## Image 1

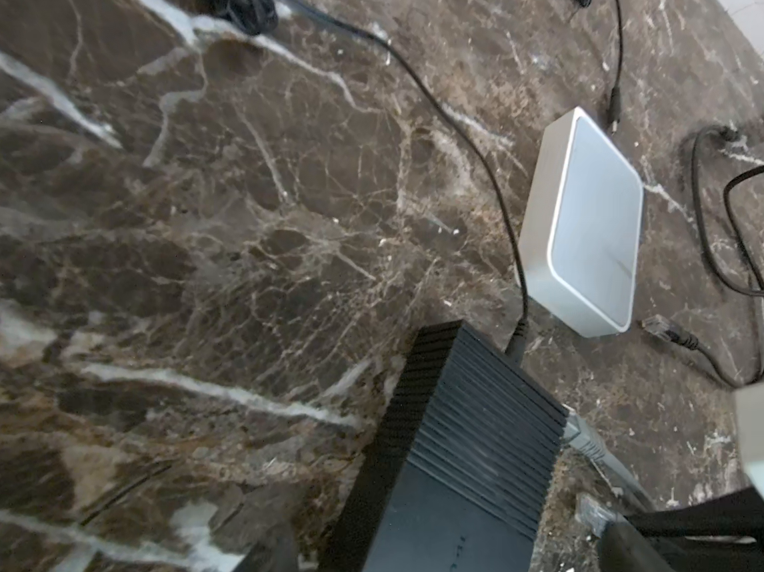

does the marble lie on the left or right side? Left.
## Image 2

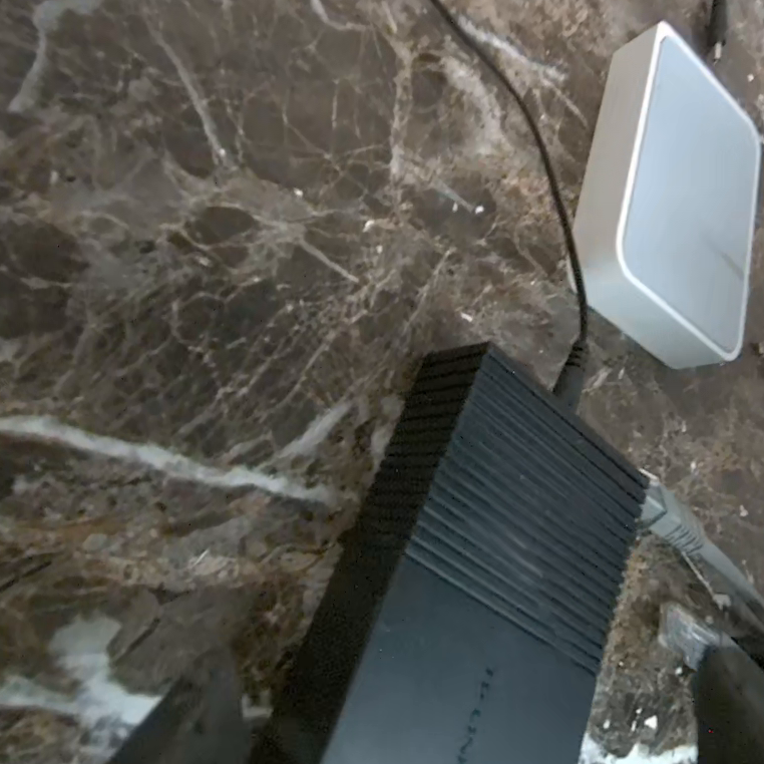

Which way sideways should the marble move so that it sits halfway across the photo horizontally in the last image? Right.
